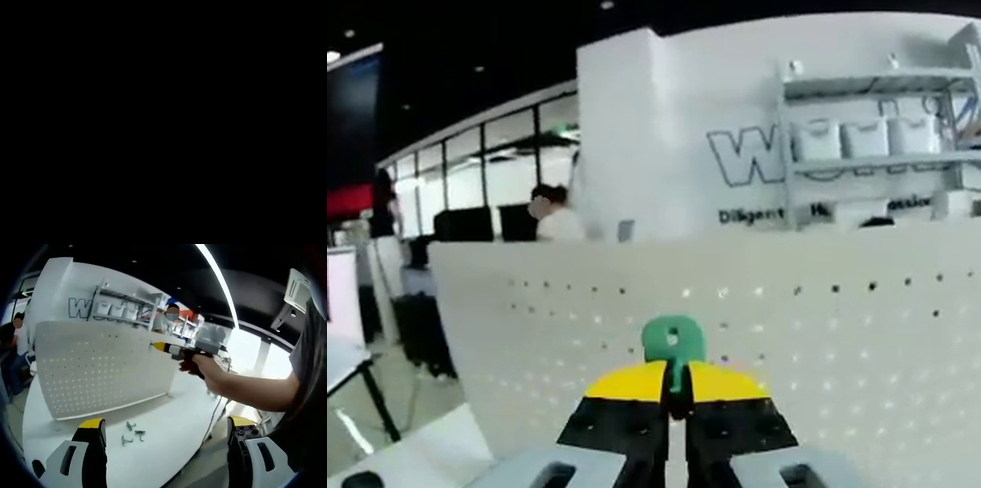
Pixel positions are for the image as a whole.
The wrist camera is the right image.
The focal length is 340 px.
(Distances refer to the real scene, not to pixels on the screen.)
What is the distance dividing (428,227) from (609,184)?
417.2cm

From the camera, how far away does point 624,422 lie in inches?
2.88

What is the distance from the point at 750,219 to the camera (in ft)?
8.604

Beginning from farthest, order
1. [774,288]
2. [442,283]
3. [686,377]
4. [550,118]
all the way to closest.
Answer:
1. [550,118]
2. [442,283]
3. [774,288]
4. [686,377]

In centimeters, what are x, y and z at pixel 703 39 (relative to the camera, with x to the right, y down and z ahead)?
(41.2, -173.0, 247.8)

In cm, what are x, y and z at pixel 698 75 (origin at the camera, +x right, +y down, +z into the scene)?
(35.7, -141.0, 256.1)

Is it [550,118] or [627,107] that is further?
[550,118]

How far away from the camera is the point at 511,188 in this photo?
13.338ft

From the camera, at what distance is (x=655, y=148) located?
2.537m

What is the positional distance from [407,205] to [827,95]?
649.4 cm

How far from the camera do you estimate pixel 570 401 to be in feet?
1.012

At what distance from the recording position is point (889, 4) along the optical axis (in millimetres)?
1709

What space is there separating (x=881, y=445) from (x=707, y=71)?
2845mm

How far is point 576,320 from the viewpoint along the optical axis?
0.283 meters

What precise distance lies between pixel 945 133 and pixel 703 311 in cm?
239.5

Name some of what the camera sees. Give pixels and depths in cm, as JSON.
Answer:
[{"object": "pegboard", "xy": [845, 354], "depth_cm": 20.0}, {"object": "green-headed hook", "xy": [673, 343], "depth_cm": 12.9}]

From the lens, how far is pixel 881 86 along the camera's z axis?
1810 millimetres

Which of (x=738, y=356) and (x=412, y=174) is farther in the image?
(x=412, y=174)
